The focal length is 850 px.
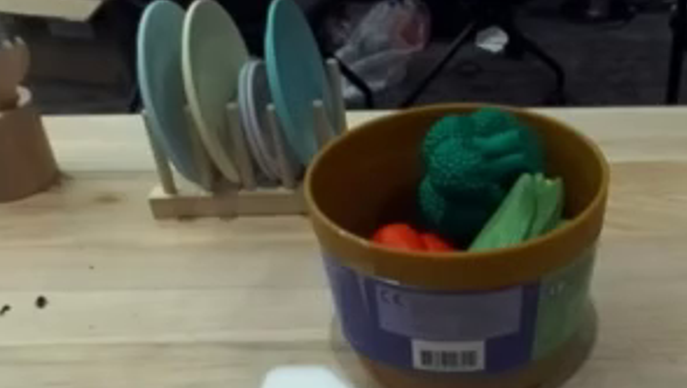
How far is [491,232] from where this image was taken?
0.38 meters

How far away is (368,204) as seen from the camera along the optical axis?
449mm

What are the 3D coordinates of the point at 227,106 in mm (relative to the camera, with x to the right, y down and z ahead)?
(-68, -52, 544)

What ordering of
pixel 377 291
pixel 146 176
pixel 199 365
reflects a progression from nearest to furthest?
pixel 377 291
pixel 199 365
pixel 146 176

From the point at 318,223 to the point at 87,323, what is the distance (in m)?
0.18

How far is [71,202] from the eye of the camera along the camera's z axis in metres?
0.61

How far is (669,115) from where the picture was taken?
62.6 cm

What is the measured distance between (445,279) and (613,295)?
15.6 cm

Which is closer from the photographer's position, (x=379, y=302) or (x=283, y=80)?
(x=379, y=302)

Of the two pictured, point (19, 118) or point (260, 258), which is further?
point (19, 118)

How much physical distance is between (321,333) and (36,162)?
0.27 metres

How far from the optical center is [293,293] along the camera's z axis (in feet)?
1.61

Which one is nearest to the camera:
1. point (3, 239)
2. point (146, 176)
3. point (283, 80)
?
point (283, 80)

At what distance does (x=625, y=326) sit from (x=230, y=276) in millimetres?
228

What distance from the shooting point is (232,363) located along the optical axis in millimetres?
445

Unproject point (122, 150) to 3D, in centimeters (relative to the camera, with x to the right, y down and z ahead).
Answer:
(-15.7, -3.0, 66.6)

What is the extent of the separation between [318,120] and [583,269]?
21.4 centimetres

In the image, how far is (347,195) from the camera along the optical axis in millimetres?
435

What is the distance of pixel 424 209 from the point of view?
412mm

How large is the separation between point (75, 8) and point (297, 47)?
2.43 meters

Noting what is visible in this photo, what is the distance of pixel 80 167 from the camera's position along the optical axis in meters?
0.65

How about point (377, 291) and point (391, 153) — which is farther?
point (391, 153)

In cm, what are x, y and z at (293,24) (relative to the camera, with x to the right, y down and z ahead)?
(-2.9, -10.4, 55.4)
